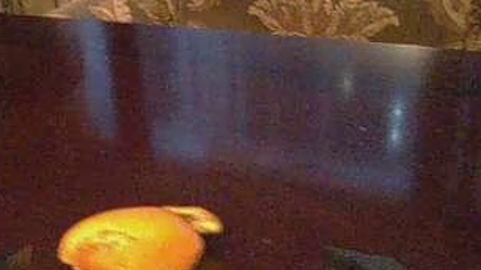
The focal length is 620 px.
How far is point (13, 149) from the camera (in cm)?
33.6
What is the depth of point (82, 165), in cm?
31.6
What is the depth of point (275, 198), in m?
0.275
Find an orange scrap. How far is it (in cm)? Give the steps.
Pixel: (135, 253)
Endpoints: (89, 216), (195, 268)
Size in pixels = √((195 - 89)² + (268 - 216)²) = 118 px
Physical size ≈ 4.3 cm
Distance from the camera = focal length × physical size / size in pixels = 620 × 4.3 / 118 = 22.6 cm
